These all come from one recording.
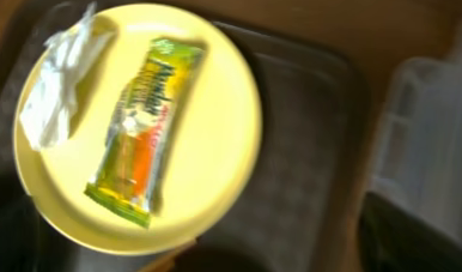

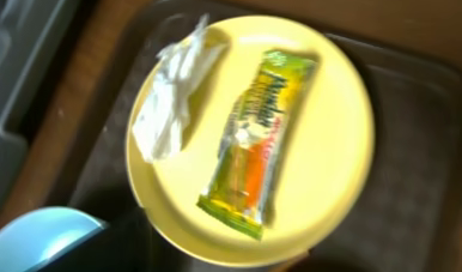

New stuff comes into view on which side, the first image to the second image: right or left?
Left.
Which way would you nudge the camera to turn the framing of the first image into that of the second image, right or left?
Left.
